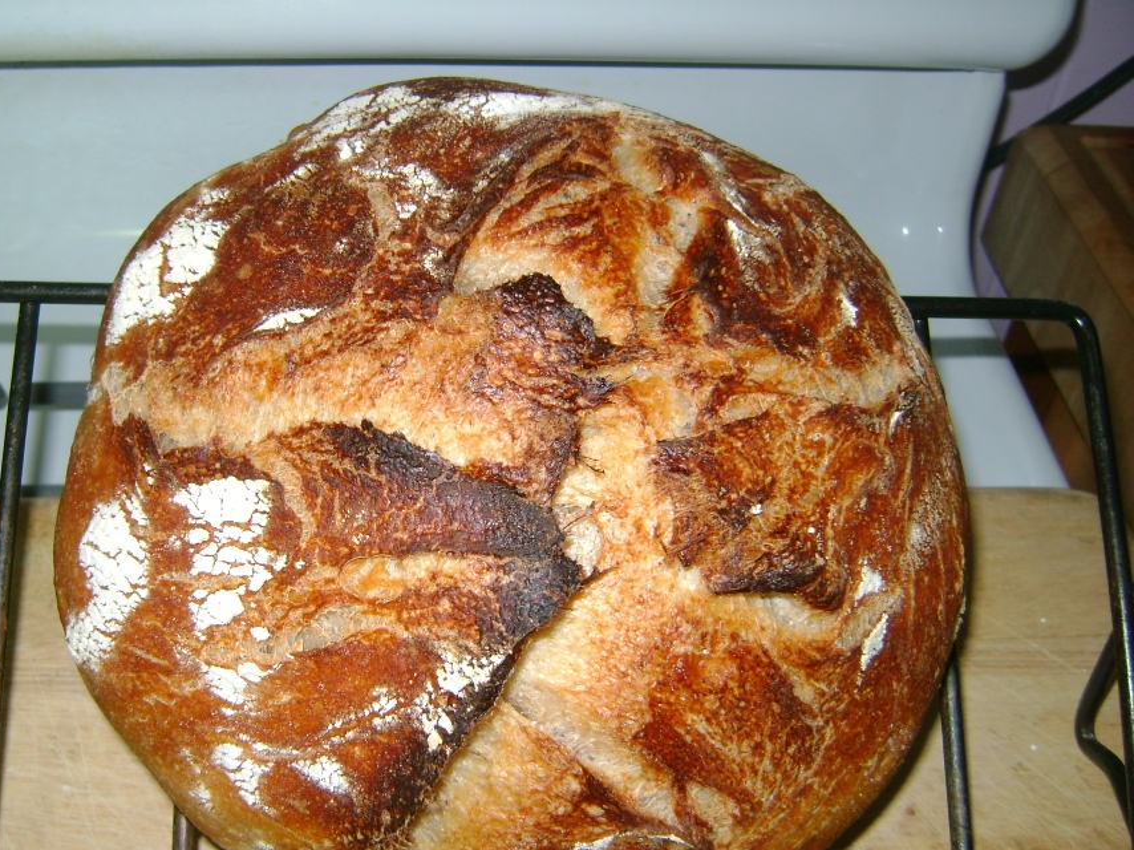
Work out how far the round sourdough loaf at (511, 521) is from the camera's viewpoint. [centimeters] I'd say 31.4 cm.
